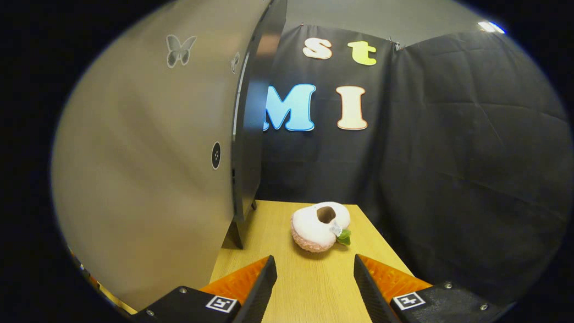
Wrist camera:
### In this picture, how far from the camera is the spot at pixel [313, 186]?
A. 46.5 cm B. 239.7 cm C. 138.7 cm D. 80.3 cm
D

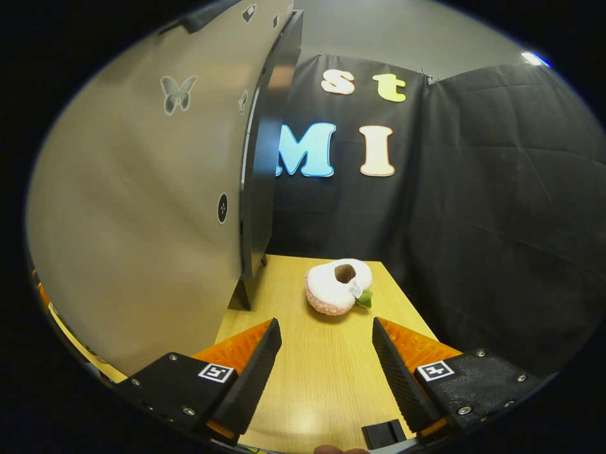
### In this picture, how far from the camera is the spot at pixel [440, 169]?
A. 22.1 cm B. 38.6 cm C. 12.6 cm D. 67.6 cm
D

